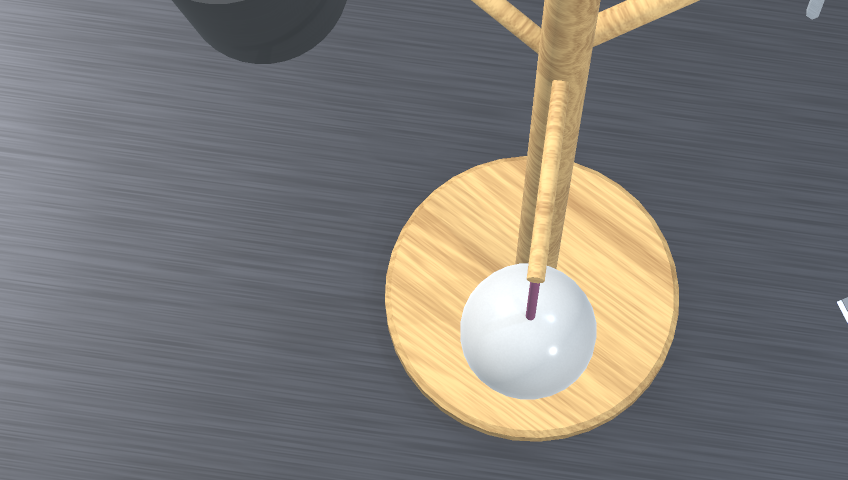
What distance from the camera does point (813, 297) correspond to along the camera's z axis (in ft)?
4.124

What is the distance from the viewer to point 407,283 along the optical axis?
4.085 ft

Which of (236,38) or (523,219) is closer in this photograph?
(236,38)

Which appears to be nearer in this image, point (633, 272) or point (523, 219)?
point (523, 219)

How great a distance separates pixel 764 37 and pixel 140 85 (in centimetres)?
33.1

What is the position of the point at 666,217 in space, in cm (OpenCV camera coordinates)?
(12.5, -1.2, 127.1)

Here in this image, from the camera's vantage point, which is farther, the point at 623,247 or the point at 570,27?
the point at 623,247

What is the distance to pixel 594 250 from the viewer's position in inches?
49.23

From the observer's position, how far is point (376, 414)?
123.8 centimetres

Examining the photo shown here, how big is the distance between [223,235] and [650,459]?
0.811 ft

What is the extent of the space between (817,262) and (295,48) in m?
0.354

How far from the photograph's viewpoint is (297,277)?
1261 millimetres

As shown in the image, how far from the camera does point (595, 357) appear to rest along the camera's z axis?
123.3cm

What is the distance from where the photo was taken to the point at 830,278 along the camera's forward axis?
1.260m

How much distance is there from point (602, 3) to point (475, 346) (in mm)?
356

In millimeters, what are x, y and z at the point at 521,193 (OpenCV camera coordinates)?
(50, -24, 1260)

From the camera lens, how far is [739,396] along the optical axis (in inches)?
48.85

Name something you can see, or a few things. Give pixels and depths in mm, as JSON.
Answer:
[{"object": "ball", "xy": [523, 342], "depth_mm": 992}]
